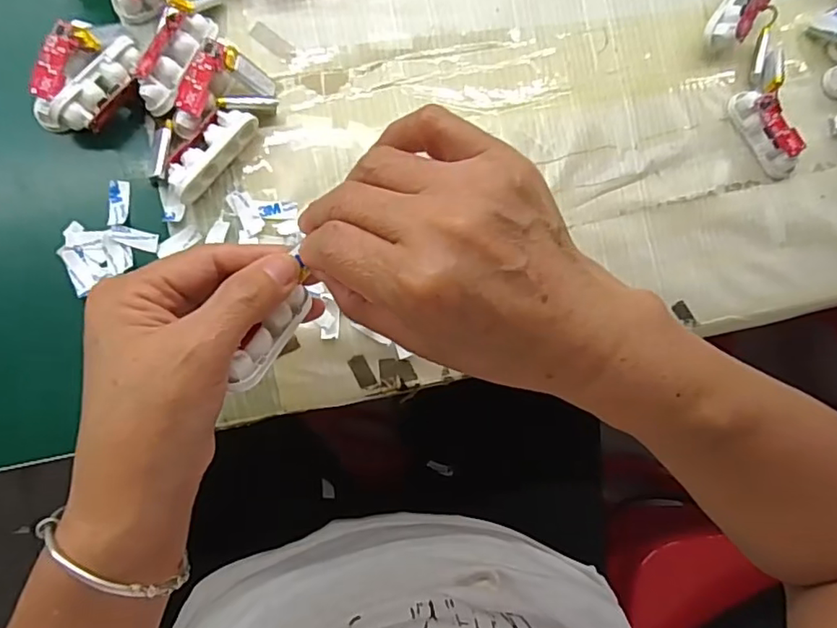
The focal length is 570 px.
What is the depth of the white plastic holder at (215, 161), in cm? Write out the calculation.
Edges: (250, 113), (174, 197)
Real size ≈ 6.4 cm
Apparent size = sqrt((250 - 174)^2 + (197 - 113)^2) = 113 px
Depth = focal length * real size / apparent size = 570 * 6.4 / 113 = 32.3 cm
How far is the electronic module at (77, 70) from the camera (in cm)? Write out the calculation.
Edges: (79, 20), (79, 133)
Real size ≈ 6.3 cm
Apparent size = 133 - 20 = 113 px
Depth = focal length * real size / apparent size = 570 * 6.3 / 113 = 31.8 cm
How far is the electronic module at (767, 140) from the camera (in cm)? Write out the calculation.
Edges: (741, 91), (789, 176)
Real size ≈ 6.4 cm
Apparent size = sqrt((789 - 741)^2 + (176 - 91)^2) = 98 px
Depth = focal length * real size / apparent size = 570 * 6.4 / 98 = 37.2 cm
